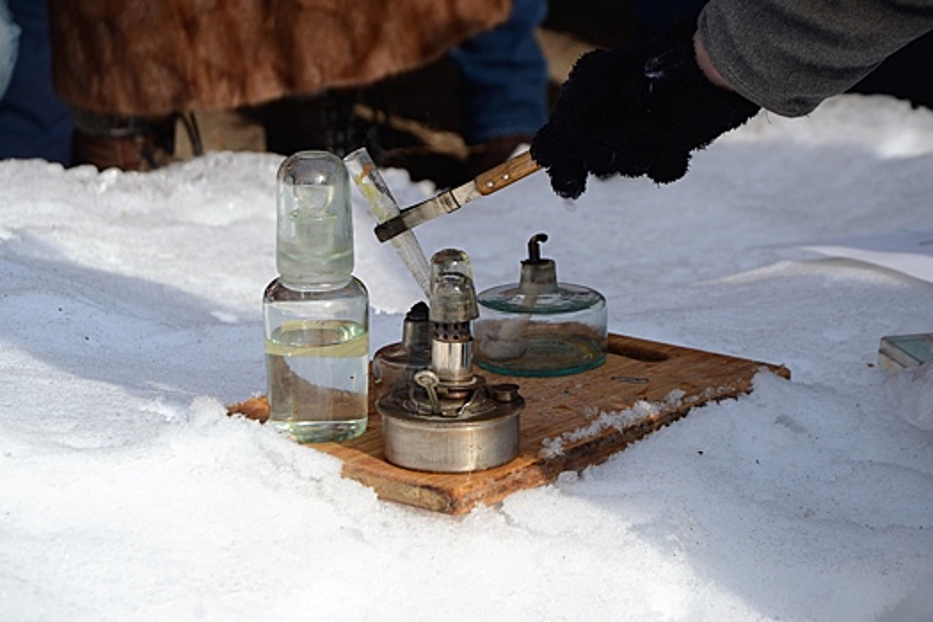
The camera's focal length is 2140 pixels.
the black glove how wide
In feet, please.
0.3

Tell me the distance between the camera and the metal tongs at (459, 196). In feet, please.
4.5

